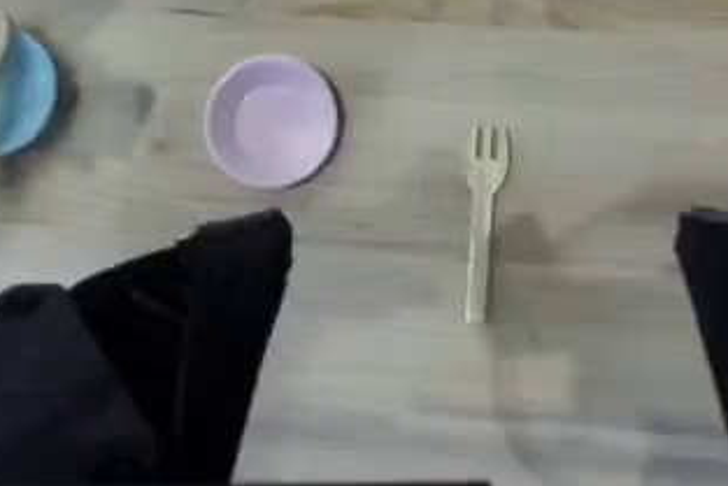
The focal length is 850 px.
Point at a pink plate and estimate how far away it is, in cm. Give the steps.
Pixel: (273, 103)
Endpoints: (205, 123), (338, 123)
Apparent size = 338 - 205 = 133 px
Real size: about 7.9 cm
Distance = focal length * real size / apparent size = 850 * 7.9 / 133 = 50.5 cm
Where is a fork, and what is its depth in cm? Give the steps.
Pixel: (491, 136)
Endpoints: (487, 126), (487, 305)
Apparent size = 305 - 126 = 179 px
Real size: about 10.3 cm
Distance = focal length * real size / apparent size = 850 * 10.3 / 179 = 48.9 cm
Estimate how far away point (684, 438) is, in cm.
46.8
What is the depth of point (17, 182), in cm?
51.5
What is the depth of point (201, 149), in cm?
50.7
